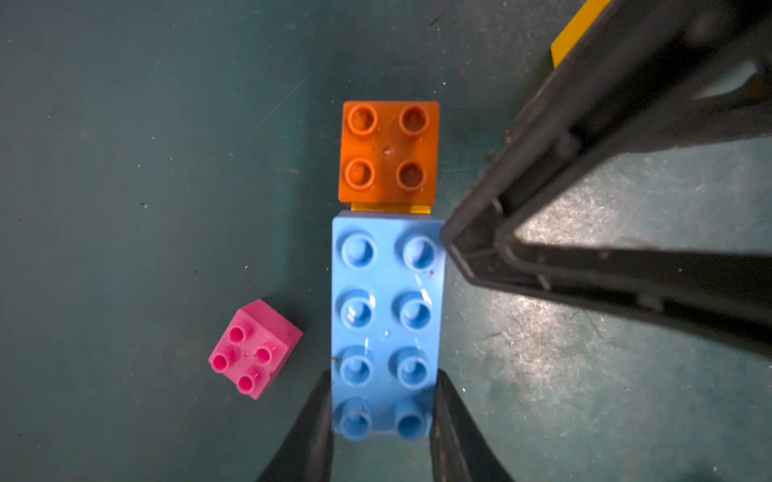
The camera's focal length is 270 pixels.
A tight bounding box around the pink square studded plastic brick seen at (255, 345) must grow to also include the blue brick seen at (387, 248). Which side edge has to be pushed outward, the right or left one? right
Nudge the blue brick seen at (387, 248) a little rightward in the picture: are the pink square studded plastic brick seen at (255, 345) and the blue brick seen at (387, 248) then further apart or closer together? further apart
